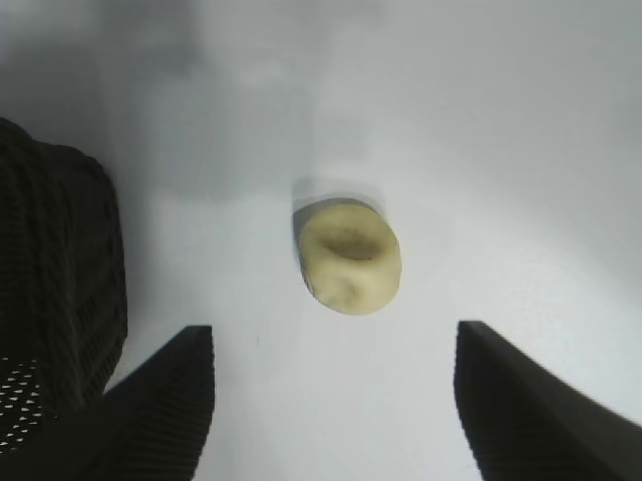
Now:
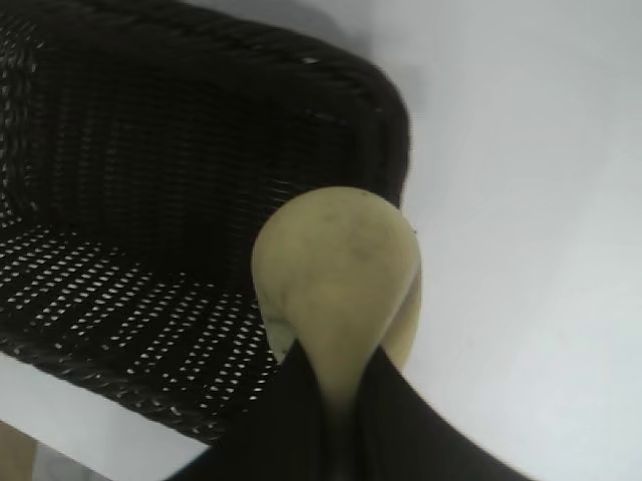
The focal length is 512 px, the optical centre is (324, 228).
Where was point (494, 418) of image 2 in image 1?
[299, 405]
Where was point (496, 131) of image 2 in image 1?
[214, 144]
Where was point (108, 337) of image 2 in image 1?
out of view
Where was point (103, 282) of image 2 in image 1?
out of view
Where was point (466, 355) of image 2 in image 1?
[257, 354]
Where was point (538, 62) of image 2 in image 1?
[228, 74]
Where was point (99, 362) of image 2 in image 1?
out of view
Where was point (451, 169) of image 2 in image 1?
[188, 187]
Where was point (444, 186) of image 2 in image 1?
[187, 205]
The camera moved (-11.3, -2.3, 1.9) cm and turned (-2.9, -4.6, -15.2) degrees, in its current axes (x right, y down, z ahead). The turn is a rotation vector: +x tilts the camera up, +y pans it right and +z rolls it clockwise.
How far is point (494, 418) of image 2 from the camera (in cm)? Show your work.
Same point in image 1: (299, 405)
Lens distortion: small
With the camera's turn undone = (299, 405) rotated by (2.9, 4.6, 15.2) degrees = (298, 369)
Parallax in x = 298 - 494 = -196 px
Pixels from centre = 298 - 324 = -26 px
Depth = (focal length × move right - pixels from centre × move ahead) / parallax = (512 × (-11.3) - (-26) × 1.9) / (-196) = (-5785.6 - (-49.4)) / (-196) = -5736.2 / (-196) = 29.3 cm
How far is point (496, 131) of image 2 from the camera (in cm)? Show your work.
Same point in image 1: (214, 144)
Lens distortion: small
With the camera's turn undone = (214, 144) rotated by (2.9, 4.6, 15.2) degrees = (284, 98)
Parallax in x = 284 - 496 = -212 px
Pixels from centre = 284 - 324 = -40 px
Depth = (focal length × move right - pixels from centre × move ahead) / parallax = (512 × (-11.3) - (-40) × 1.9) / (-212) = (-5785.6 - (-76)) / (-212) = -5709.6 / (-212) = 26.9 cm
